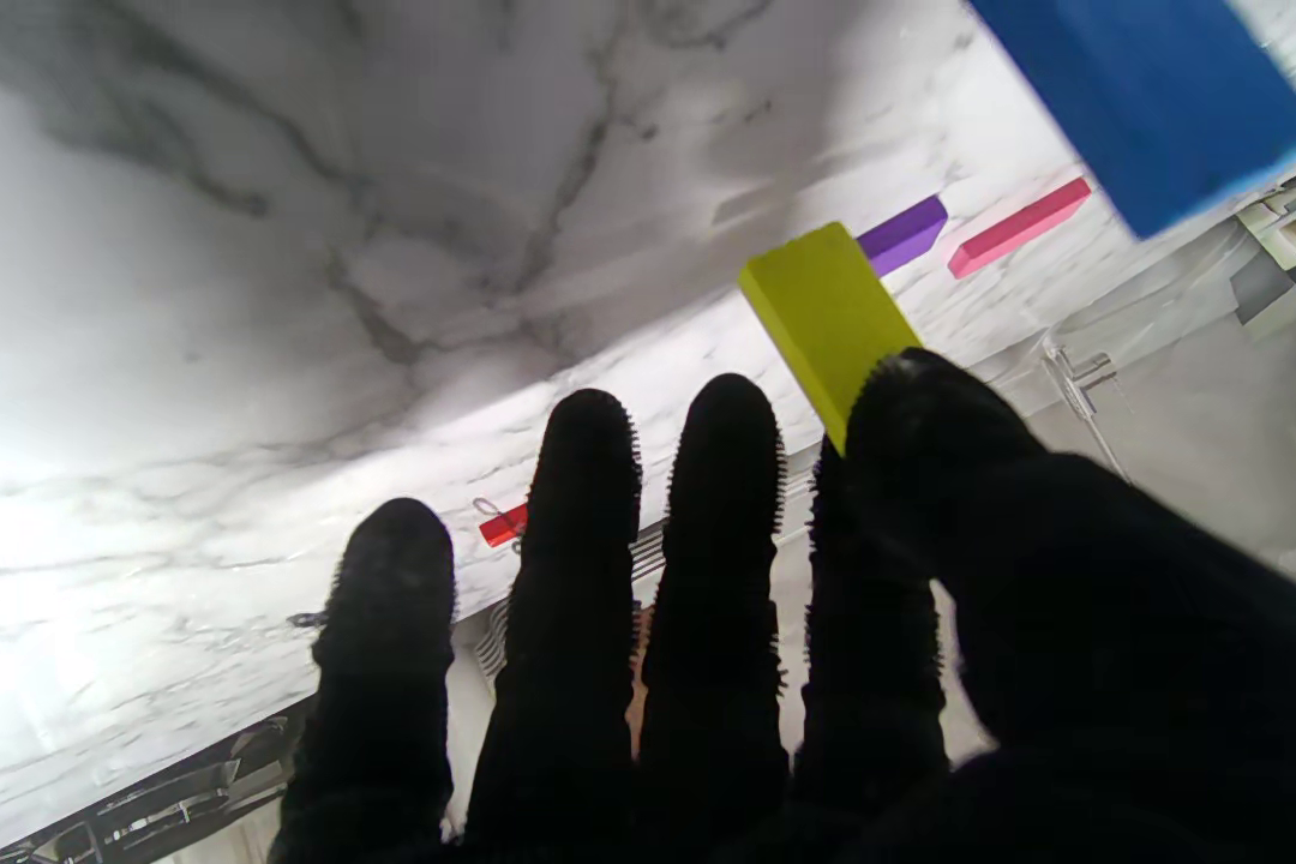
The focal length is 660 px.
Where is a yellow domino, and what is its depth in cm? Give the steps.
Position in the image: (838, 328)
Edges: (788, 362), (892, 300)
Apparent span = √((892 − 788)² + (362 − 300)²) = 121 px
Physical span ≈ 2.1 cm
Distance = focal length × physical span / apparent span = 660 × 2.1 / 121 = 11.5 cm
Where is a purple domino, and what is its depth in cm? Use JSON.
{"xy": [903, 238], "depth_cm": 15.8}
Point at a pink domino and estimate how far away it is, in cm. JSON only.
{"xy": [1030, 223], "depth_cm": 21.3}
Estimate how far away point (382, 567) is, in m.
0.104
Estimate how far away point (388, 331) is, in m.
0.094
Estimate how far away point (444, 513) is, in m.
0.201
